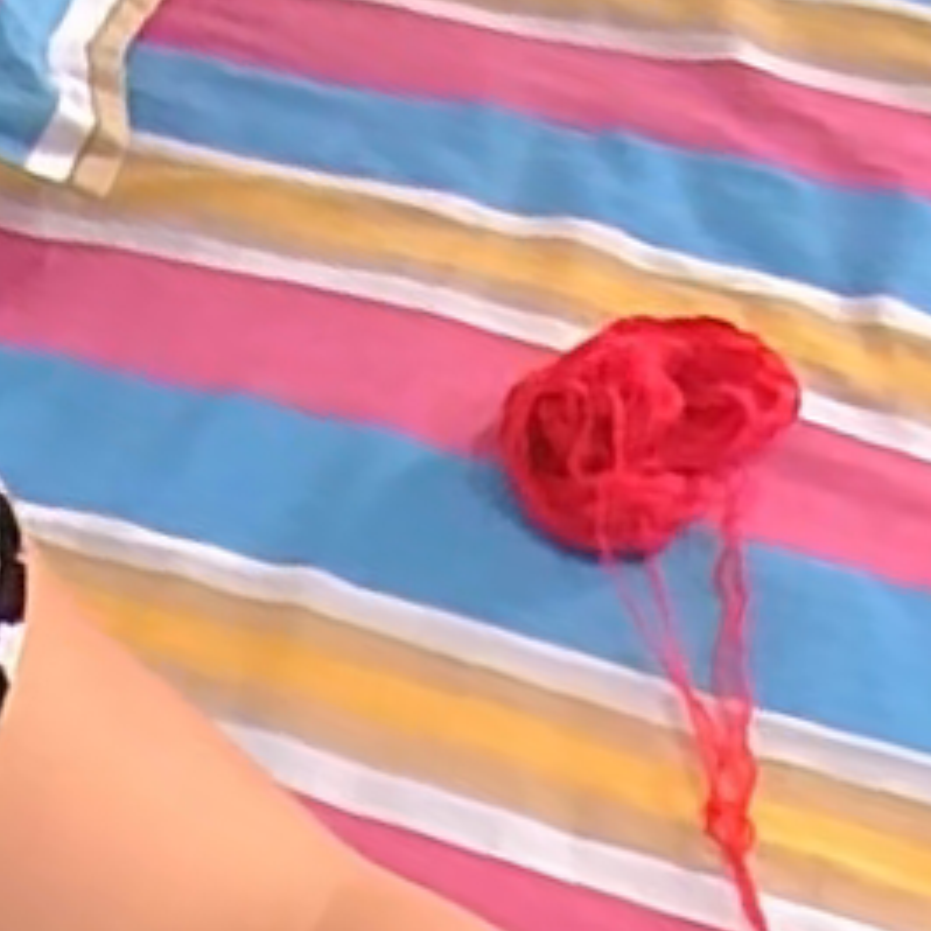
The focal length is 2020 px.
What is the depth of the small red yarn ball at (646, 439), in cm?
66.6
